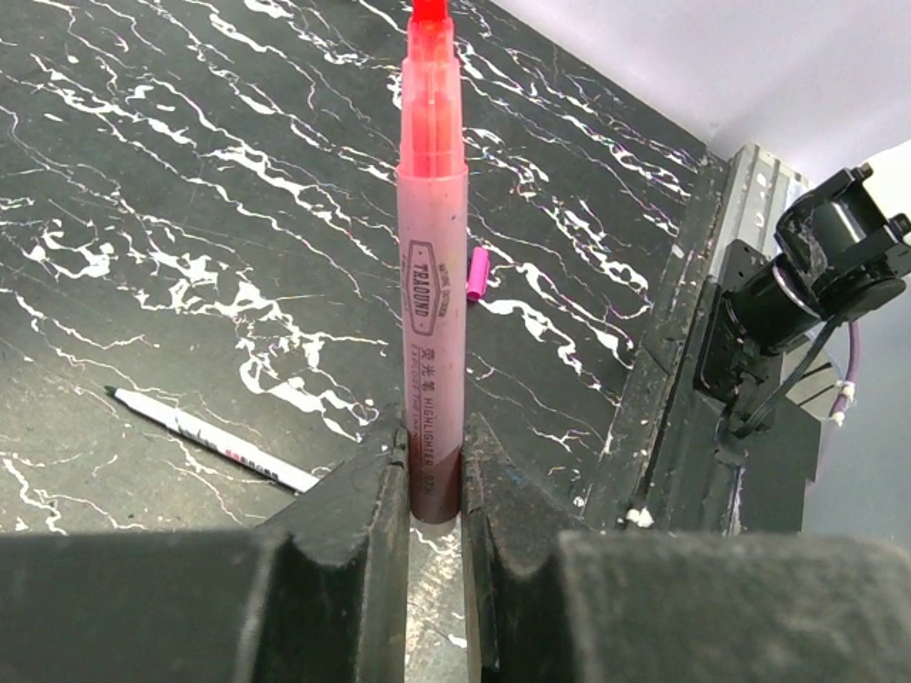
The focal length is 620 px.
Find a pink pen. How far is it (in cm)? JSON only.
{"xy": [433, 174], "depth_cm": 9.0}
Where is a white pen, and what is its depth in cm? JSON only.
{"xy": [174, 419], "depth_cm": 30.9}
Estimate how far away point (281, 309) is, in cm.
37.1
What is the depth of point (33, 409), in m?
0.29
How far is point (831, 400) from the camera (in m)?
0.52
